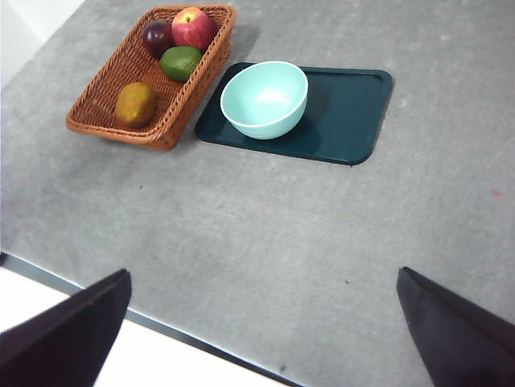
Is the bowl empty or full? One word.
Empty
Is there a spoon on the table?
No, there isn't one.
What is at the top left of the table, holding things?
It is a brown woven basket.
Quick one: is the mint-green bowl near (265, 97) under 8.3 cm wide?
No.
